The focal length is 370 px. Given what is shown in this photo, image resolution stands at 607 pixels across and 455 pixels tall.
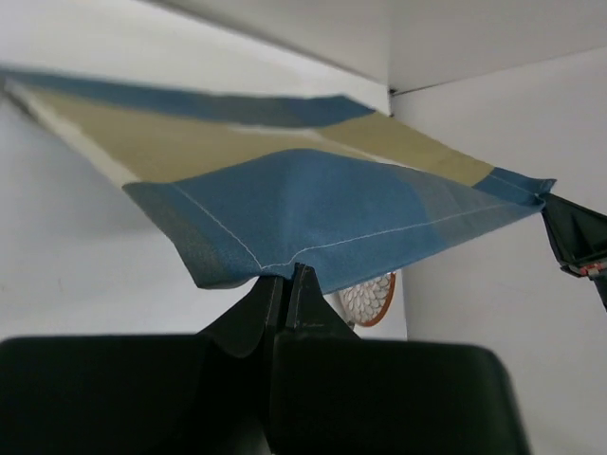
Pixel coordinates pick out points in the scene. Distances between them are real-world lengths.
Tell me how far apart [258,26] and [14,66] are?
0.318 m

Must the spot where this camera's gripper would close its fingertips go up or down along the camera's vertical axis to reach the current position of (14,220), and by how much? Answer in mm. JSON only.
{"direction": "up", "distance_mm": 26}

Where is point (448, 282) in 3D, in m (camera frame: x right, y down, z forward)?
(0.362, 0.128, 0.929)

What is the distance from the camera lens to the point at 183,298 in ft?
1.524

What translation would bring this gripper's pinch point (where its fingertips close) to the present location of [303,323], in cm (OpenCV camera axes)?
(0.6, 0.5, -6.2)

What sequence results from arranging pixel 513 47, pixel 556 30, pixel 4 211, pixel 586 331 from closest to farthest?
pixel 4 211, pixel 556 30, pixel 513 47, pixel 586 331

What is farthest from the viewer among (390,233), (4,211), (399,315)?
(399,315)

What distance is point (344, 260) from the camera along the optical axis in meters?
0.208

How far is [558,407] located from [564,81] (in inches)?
26.95

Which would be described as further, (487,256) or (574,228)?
(487,256)

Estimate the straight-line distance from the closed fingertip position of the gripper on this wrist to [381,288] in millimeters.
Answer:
683

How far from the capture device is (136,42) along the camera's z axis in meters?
0.426

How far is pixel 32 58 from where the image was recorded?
350 mm

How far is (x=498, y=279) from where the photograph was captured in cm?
85.3

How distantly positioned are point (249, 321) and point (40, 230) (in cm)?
35.6

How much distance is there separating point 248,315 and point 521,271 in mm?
885

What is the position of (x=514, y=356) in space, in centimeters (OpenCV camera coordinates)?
(48.5, 29.0, 84.8)

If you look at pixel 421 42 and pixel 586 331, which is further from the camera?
pixel 586 331

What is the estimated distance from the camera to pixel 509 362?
85.6 cm

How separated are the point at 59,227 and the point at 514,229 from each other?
84.3 centimetres

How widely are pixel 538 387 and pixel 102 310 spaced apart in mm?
894

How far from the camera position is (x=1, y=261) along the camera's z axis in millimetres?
330

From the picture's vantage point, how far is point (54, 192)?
0.361 metres

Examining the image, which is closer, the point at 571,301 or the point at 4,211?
the point at 4,211

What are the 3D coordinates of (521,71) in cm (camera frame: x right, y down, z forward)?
(46.1, -33.8, 78.0)

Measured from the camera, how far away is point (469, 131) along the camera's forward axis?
33.87 inches

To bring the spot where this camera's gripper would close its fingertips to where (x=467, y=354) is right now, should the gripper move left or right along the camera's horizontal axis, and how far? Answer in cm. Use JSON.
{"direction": "right", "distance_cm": 2.1}
